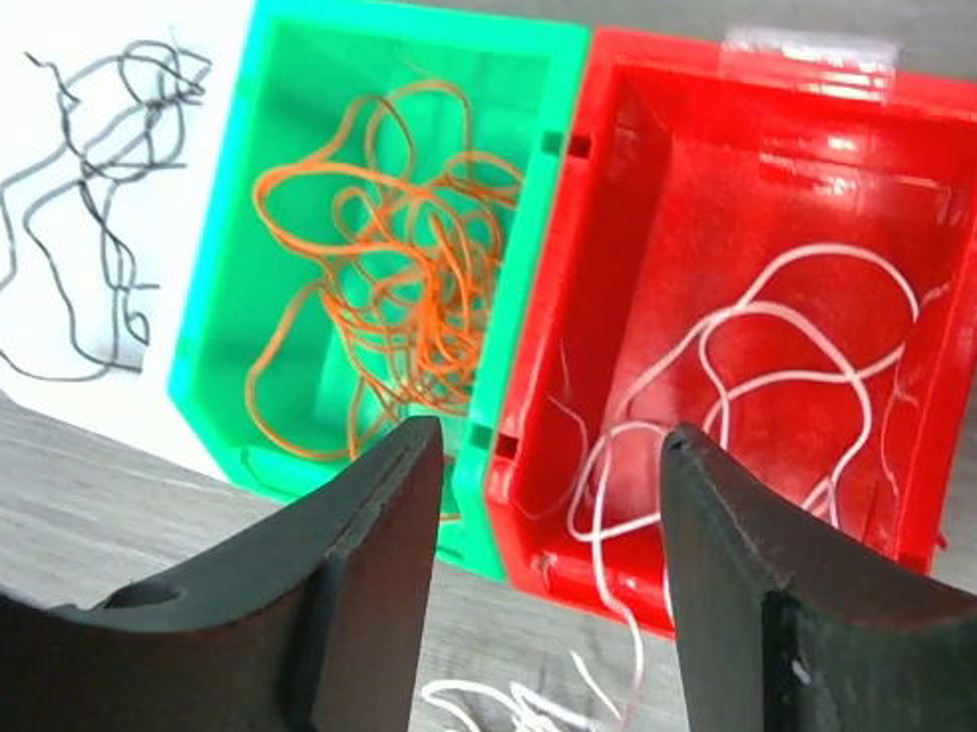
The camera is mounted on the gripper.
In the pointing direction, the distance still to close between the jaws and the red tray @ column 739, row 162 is 163 millimetres.
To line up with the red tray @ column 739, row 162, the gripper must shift right.
